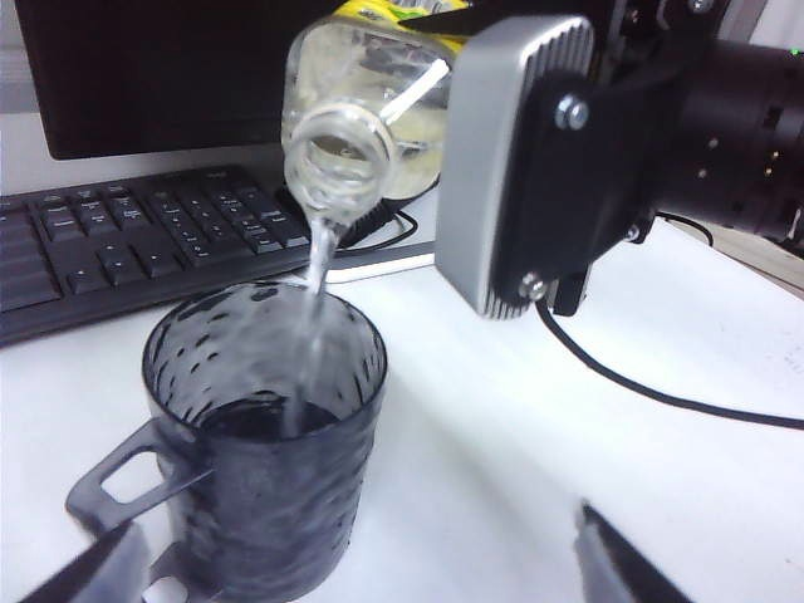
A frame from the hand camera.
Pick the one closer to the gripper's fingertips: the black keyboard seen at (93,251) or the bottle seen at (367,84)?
the bottle
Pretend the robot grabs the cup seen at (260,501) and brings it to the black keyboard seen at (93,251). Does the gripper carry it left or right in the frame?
left
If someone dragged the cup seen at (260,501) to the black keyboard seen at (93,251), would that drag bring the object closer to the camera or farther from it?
farther
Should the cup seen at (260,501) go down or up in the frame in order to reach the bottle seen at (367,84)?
up
